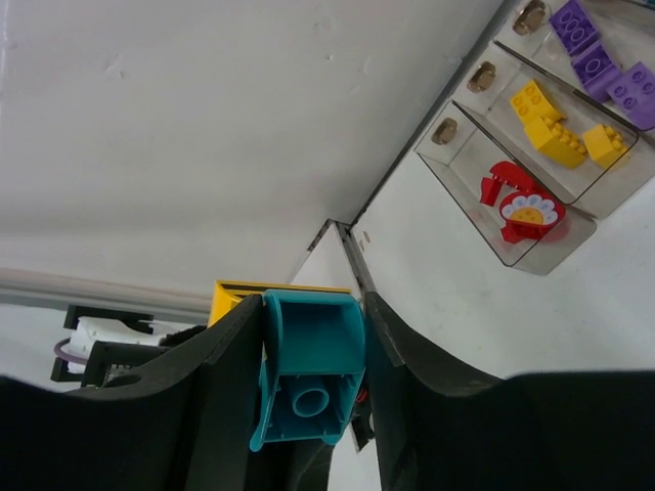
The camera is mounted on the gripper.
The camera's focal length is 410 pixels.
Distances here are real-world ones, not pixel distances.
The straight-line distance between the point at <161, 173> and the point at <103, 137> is ninety-six millimetres.
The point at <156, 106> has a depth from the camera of five hundred seventy-six millimetres.
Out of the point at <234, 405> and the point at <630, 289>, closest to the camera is the point at <234, 405>.
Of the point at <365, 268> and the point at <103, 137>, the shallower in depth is the point at <103, 137>.
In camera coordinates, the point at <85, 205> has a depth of six hundred forty-four millimetres.
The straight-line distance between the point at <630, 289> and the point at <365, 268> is four hundred two millimetres.
